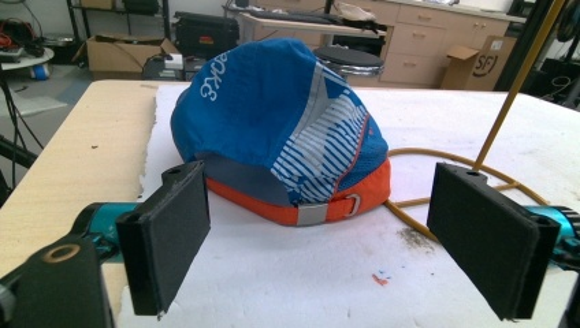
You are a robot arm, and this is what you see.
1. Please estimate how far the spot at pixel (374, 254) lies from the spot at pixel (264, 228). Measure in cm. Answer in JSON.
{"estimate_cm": 7.3}
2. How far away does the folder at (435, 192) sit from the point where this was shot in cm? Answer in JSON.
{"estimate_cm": null}
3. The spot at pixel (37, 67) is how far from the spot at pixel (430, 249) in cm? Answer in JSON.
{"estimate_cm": 276.2}
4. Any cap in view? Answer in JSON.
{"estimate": true}
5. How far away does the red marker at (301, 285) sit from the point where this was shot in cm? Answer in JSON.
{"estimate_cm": null}
